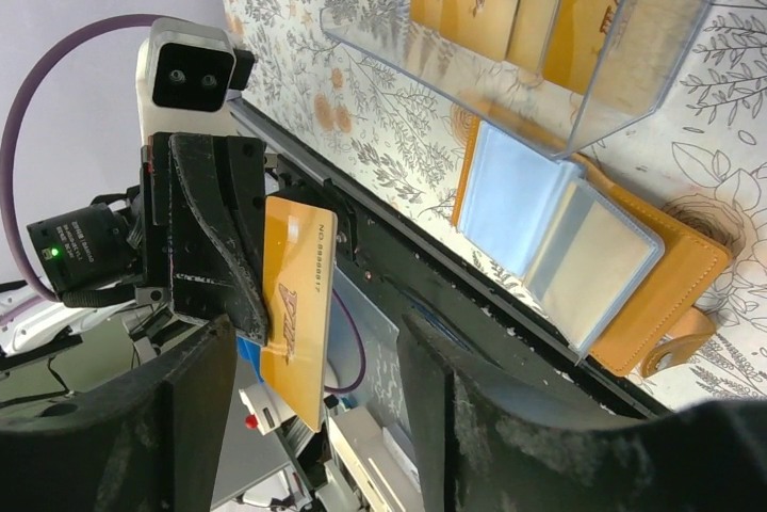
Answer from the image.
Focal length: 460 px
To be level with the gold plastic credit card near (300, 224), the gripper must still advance 4.2 centimetres.
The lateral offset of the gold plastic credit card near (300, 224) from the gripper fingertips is 0.6 centimetres to the left.
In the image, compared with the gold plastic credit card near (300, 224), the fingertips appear lower.
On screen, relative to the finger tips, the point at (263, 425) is lower.
